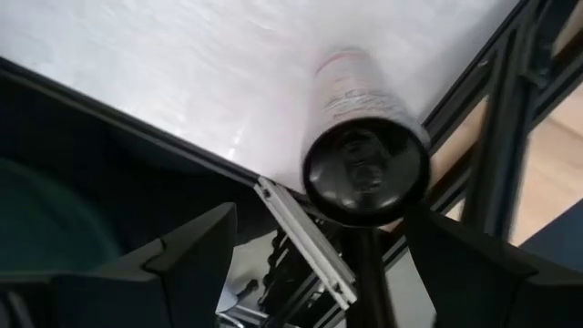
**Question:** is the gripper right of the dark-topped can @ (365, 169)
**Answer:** no

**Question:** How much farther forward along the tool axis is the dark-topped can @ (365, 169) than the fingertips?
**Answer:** 0.6 in

